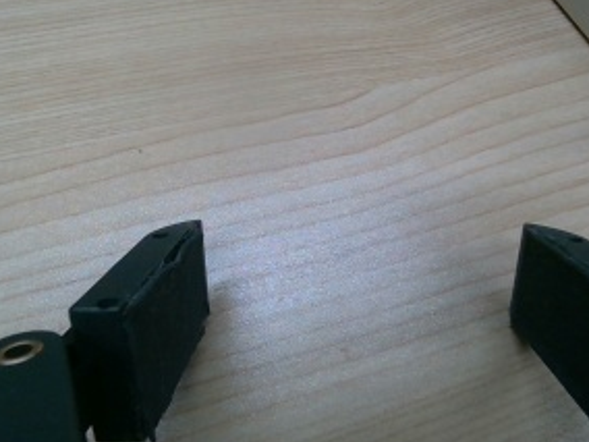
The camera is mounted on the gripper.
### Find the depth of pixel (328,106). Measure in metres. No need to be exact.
About 0.14 m.

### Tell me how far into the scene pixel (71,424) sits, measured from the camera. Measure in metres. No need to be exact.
About 0.05 m.

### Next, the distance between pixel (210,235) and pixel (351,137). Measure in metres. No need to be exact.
About 0.05 m.

